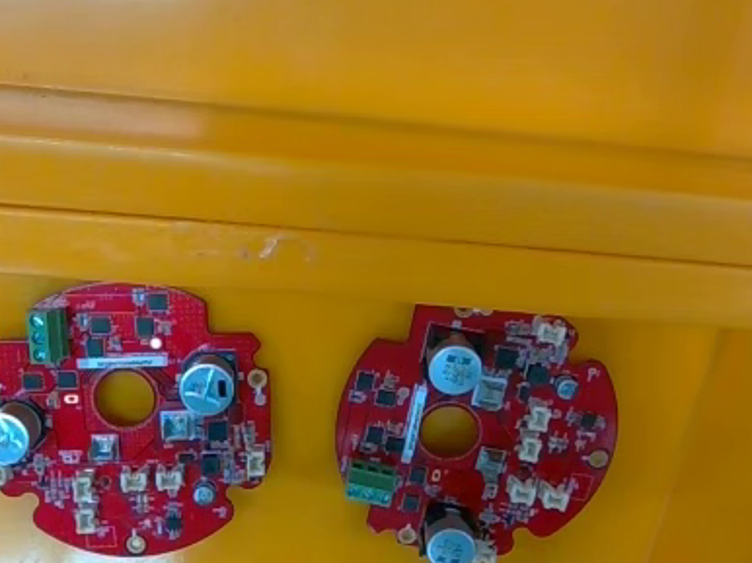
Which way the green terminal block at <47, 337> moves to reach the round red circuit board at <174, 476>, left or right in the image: right.
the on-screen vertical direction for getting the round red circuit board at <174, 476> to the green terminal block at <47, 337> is up
